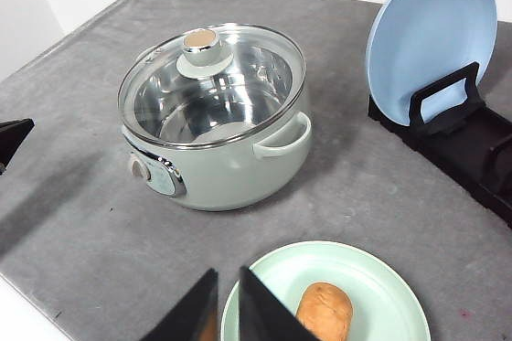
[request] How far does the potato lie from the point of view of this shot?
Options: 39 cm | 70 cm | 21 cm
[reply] 39 cm
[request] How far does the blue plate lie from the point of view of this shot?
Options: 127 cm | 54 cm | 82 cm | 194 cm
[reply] 54 cm
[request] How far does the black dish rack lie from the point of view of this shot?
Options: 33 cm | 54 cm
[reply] 54 cm
